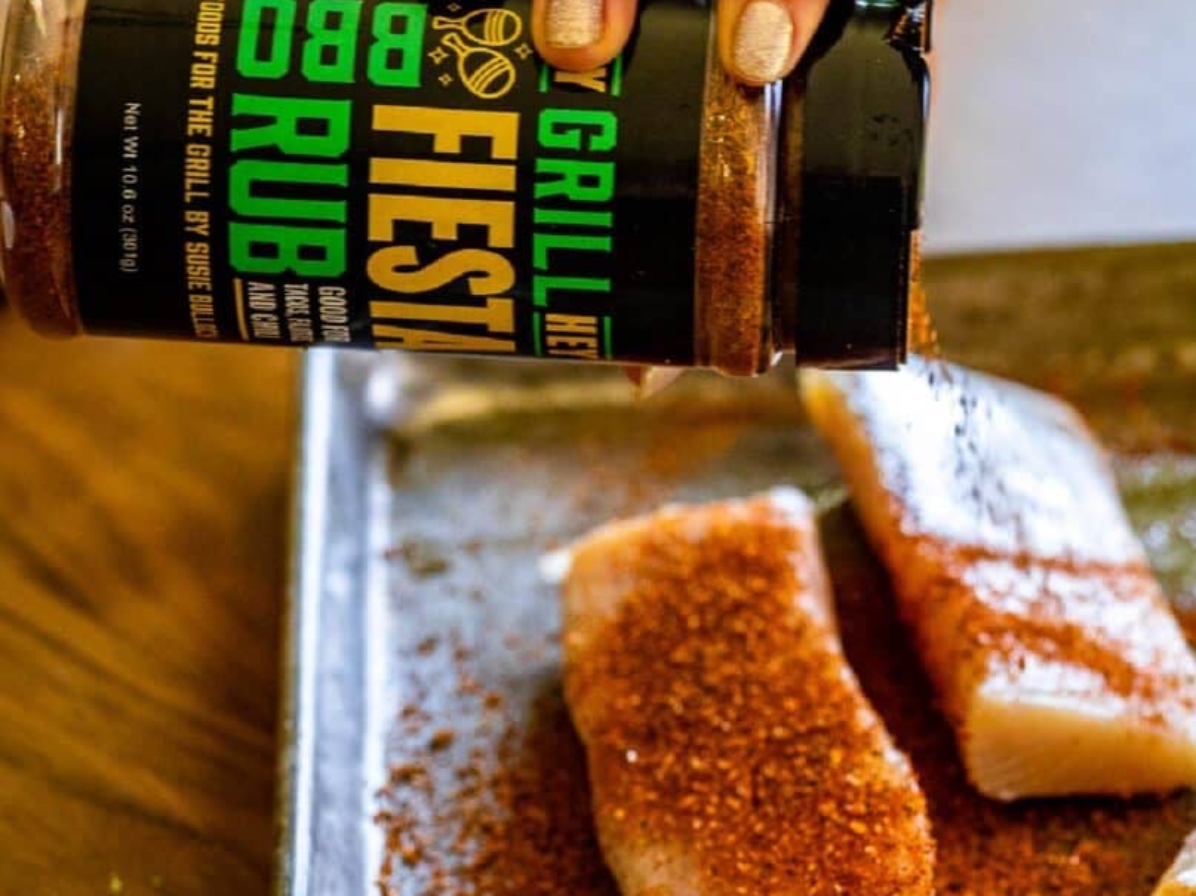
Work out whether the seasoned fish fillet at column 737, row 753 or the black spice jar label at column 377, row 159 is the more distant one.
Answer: The more distant is the seasoned fish fillet.
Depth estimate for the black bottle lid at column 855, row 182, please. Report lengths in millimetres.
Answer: The depth is 478 millimetres.
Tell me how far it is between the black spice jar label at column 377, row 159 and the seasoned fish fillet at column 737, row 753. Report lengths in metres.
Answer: roughly 0.172 metres
